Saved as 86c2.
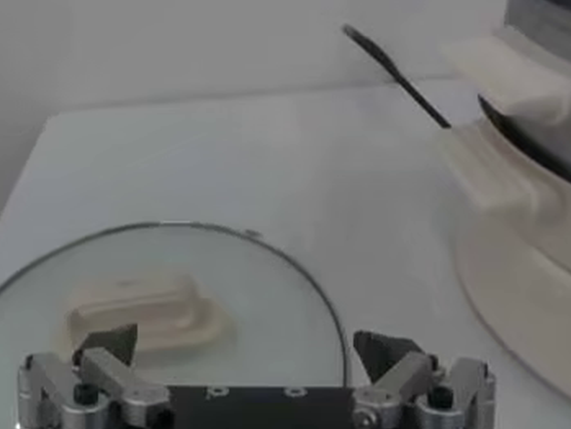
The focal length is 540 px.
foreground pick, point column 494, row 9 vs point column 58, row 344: Point column 58, row 344
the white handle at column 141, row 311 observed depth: 32 cm
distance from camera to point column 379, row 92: 69 cm
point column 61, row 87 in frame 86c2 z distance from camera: 64 cm
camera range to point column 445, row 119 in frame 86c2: 65 cm
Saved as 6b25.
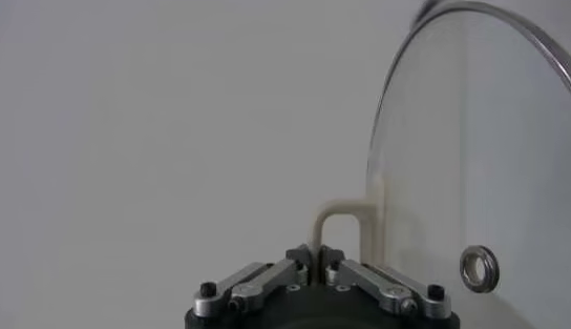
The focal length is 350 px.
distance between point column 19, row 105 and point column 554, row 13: 81 cm
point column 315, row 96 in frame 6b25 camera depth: 56 cm
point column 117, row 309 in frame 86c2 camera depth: 32 cm
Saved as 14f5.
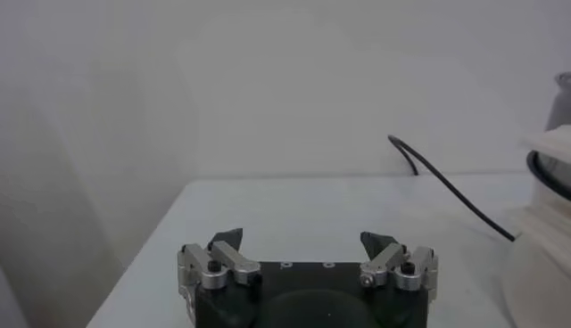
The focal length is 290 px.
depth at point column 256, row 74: 50 cm
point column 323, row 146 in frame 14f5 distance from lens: 55 cm
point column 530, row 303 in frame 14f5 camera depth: 27 cm
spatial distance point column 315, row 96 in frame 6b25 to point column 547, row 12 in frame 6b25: 31 cm
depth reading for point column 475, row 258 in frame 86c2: 40 cm
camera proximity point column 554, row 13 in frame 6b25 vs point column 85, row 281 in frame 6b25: Point column 554, row 13 in frame 6b25
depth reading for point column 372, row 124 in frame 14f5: 53 cm
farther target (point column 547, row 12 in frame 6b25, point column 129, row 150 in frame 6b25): Point column 129, row 150 in frame 6b25
